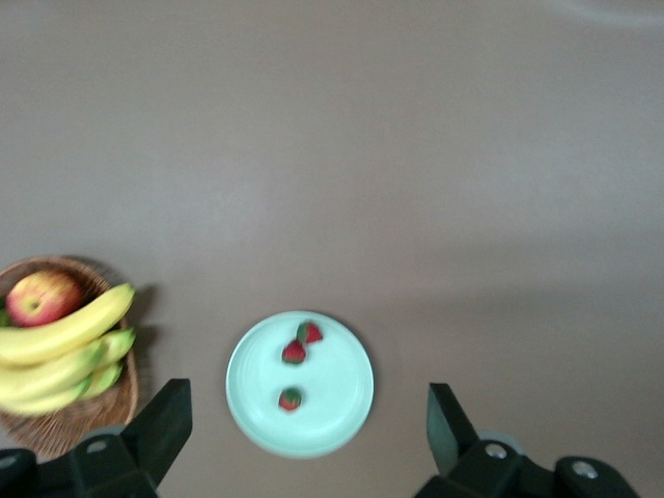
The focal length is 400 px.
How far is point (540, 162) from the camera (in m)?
0.536
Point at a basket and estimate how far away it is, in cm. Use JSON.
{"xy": [52, 435], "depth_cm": 56.0}
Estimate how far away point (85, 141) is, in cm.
54.4
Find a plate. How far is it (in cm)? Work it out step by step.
Location: (333, 379)
Edges: (299, 311), (299, 458)
Apparent size = 458 - 311 = 147 px
Actual size ≈ 20.4 cm
Distance from the camera = focal length * actual size / apparent size = 400 * 20.4 / 147 = 55.5 cm
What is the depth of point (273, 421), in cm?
56.4
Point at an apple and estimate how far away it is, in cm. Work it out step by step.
Location: (43, 298)
Edges: (31, 274), (54, 321)
Apparent size = sqrt((54 - 31)^2 + (321 - 274)^2) = 52 px
Actual size ≈ 6.6 cm
Distance from the camera = focal length * actual size / apparent size = 400 * 6.6 / 52 = 50.8 cm
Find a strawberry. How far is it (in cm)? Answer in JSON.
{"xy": [307, 334], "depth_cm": 53.1}
